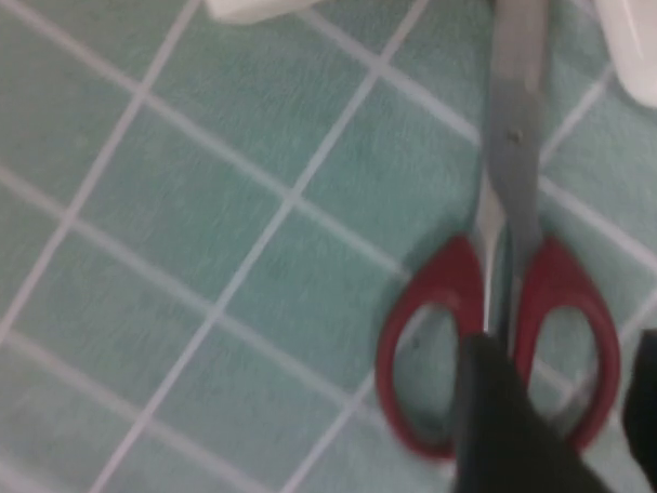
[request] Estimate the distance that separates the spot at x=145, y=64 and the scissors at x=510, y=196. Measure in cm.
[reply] Around 9.9 centimeters
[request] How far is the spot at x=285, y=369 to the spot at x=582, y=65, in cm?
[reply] Around 11.1 centimeters
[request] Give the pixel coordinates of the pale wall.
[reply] This image doesn't seem to have a pale wall in it.
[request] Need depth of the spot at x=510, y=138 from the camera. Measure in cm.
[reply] Around 16.6 centimeters
